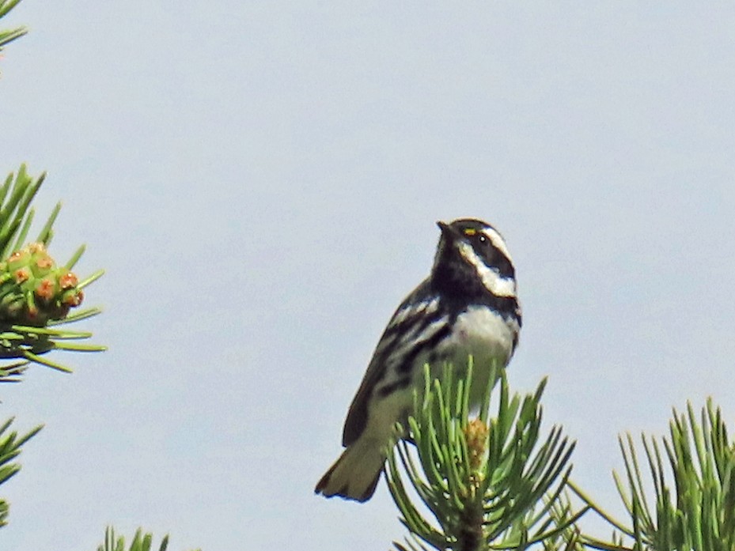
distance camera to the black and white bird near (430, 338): 71.7 cm.
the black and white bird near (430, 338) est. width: 4.1 cm.
